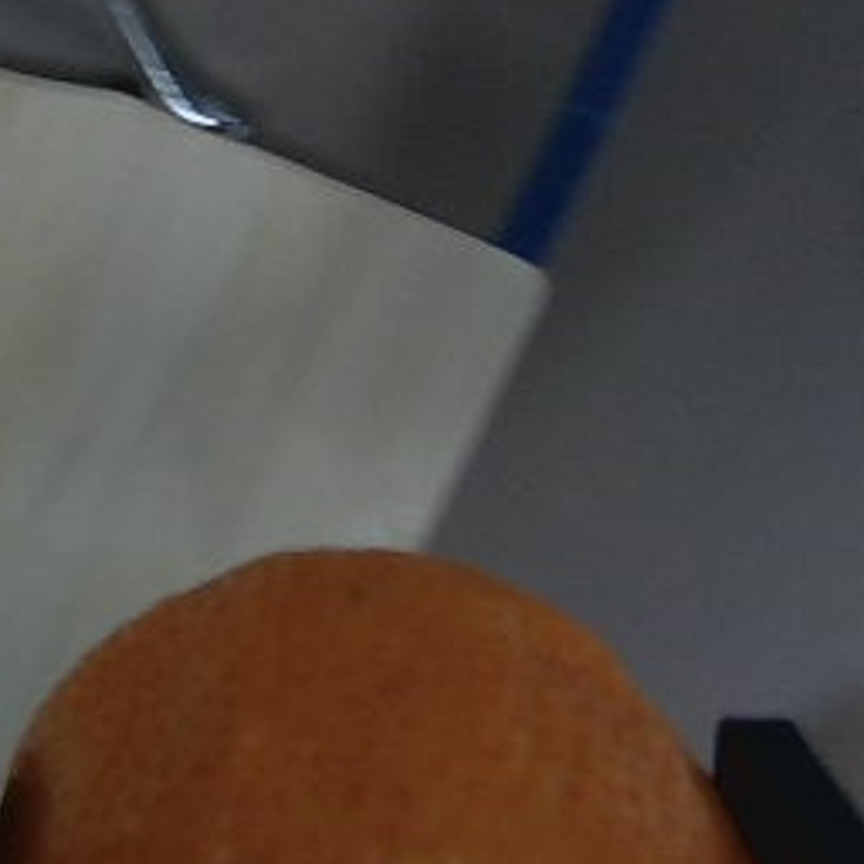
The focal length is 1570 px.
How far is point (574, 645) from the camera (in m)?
0.143
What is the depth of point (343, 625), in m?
0.140
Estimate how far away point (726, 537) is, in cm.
29.6
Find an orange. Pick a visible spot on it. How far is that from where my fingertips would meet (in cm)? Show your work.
Where the fingertips would meet: pixel (340, 795), depth ≈ 16.0 cm
Orange: pixel (357, 794), depth ≈ 12.3 cm
Forward = object depth − fingertip depth = 12.3 − 16.0 = -3.7 cm
Right of the fingertips ≈ -0.1 cm
Down from the fingertips ≈ -1.4 cm
Straight-line distance = √(forward² + right² + down²) = √((-3.7)² + (-0.1)² + (-1.4)²) = 4.0 cm
